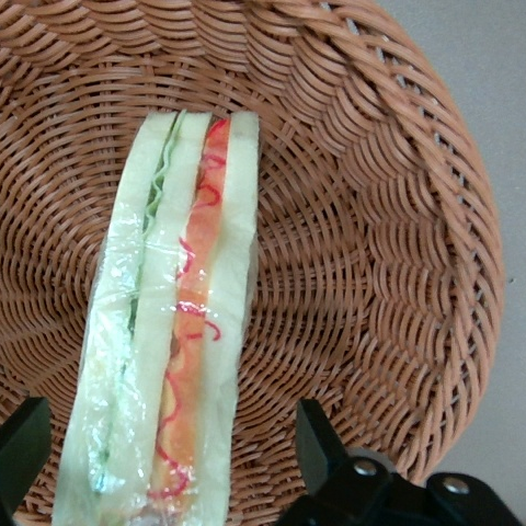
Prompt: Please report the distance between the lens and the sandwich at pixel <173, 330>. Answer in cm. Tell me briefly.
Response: I'd say 13.8cm.

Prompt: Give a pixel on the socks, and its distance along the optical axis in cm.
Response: I can't find the socks in this picture.

